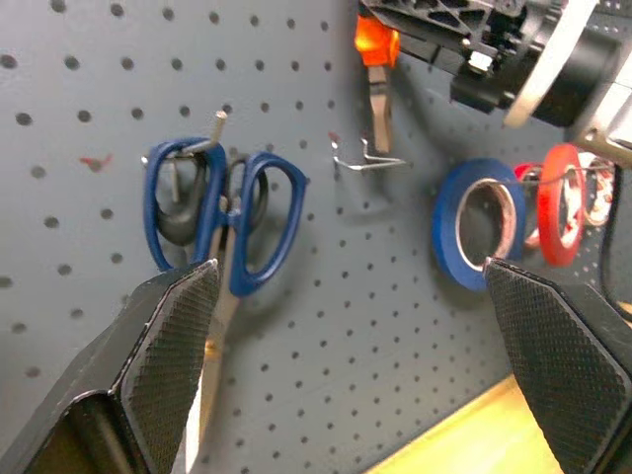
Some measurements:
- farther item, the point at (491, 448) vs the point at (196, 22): The point at (491, 448)
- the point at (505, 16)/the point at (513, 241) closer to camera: The point at (505, 16)
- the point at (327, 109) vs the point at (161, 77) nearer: The point at (161, 77)
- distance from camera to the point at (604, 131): 19 centimetres
